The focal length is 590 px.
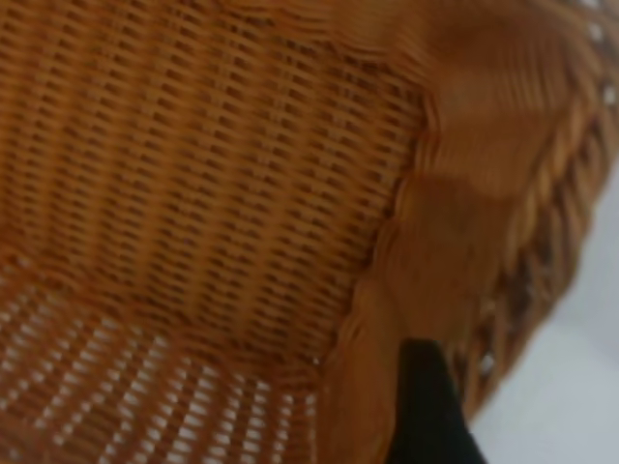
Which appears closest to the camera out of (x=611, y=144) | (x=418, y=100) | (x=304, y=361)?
(x=611, y=144)

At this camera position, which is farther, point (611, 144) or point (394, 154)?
point (394, 154)

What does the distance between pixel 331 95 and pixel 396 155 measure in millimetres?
34

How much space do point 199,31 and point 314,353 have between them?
13.9cm

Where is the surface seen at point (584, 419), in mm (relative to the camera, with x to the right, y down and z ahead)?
(110, 72, 233)

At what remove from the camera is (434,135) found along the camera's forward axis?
21.5 centimetres

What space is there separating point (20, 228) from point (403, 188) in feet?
0.554

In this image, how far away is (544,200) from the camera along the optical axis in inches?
5.36

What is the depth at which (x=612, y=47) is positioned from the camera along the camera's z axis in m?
0.129

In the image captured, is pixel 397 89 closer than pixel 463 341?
No

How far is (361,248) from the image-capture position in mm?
236

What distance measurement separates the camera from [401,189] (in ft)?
0.740

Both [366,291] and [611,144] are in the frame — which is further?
[366,291]

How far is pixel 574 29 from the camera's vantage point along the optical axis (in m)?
0.132

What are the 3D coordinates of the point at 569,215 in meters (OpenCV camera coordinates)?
(0.060, -0.005, 0.134)

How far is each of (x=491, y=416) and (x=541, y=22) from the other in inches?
6.32

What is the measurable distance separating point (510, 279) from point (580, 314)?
0.342 ft

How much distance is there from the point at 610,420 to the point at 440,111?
0.138 m

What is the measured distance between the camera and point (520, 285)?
13.9cm

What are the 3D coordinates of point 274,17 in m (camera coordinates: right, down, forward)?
(-0.011, -0.082, 0.221)

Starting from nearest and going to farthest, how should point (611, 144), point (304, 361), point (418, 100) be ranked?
point (611, 144) < point (418, 100) < point (304, 361)

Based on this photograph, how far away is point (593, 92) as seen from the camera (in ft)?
0.428

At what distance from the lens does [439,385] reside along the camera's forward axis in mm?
104
